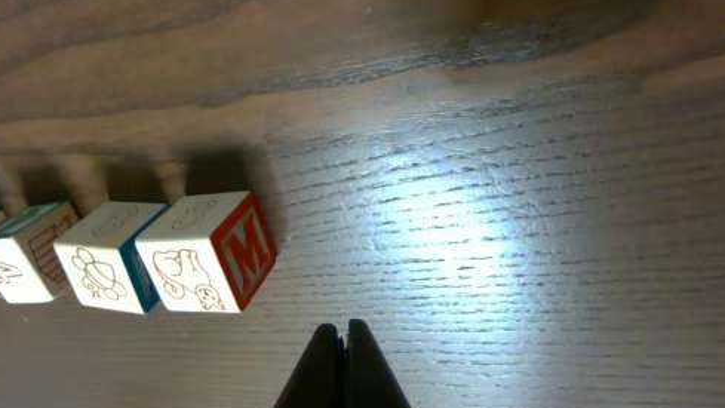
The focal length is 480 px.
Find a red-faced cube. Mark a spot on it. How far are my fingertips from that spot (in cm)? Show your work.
Where the fingertips would meet: at (332, 361), depth ≈ 9.5 cm
Red-faced cube: at (205, 245), depth ≈ 14.4 cm
Forward = object depth - fingertip depth = 14.4 - 9.5 = 4.9 cm
Right of the fingertips ≈ -3.8 cm
Down from the fingertips ≈ -1.7 cm
Straight-line distance = sqrt(forward^2 + right^2 + down^2) = sqrt(4.9^2 + (-3.8)^2 + (-1.7)^2) = 6.4 cm
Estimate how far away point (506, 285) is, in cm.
15.3
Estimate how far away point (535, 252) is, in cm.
14.5
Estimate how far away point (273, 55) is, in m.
0.142
